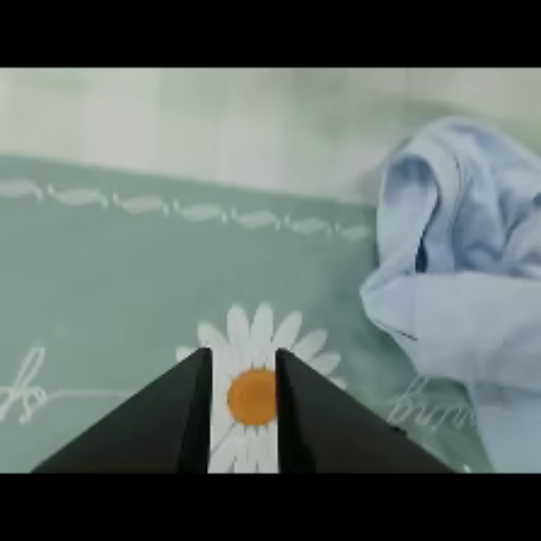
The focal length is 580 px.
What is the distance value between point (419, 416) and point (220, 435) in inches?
5.43

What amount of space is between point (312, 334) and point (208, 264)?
0.080m

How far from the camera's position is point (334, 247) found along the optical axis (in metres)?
0.366

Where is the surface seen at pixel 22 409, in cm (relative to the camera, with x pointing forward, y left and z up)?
(31.6, 12.5, -7.1)

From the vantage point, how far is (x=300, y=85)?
35.5cm

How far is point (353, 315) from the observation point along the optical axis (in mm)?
372

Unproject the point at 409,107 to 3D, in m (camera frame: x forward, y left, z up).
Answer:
(0.377, -0.102, 0.112)

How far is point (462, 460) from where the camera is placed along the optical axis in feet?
1.323

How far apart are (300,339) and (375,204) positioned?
100 millimetres

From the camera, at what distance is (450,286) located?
346mm

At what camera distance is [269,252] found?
353 mm

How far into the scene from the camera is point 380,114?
1.219ft

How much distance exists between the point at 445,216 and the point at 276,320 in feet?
0.452

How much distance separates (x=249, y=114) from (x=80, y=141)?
99mm

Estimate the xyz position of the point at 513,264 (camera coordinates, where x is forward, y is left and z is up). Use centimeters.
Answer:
(40.5, -18.2, 1.1)

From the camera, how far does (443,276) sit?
1.159 ft

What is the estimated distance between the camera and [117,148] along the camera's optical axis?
1.064ft

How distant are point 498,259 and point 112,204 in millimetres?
263
